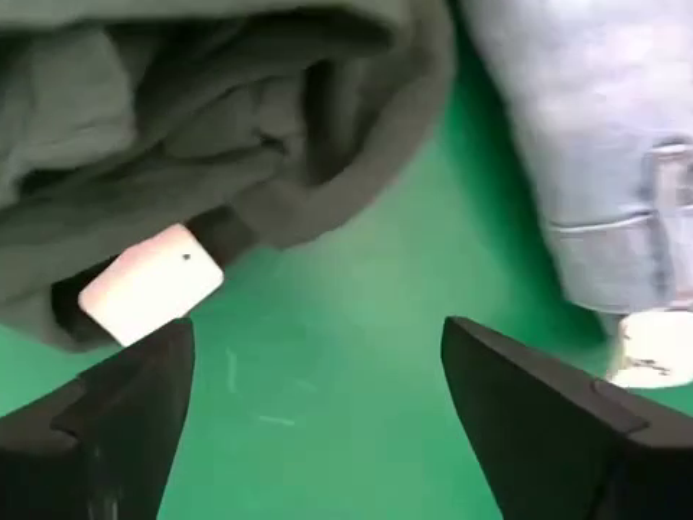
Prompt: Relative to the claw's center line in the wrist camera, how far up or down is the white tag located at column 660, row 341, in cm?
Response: down: 4.4 centimetres

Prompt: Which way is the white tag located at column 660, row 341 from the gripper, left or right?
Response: right

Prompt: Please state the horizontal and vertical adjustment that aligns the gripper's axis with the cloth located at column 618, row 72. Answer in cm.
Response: right: 11.9 centimetres and up: 6.1 centimetres

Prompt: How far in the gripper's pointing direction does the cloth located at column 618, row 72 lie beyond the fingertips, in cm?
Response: 10.0 centimetres

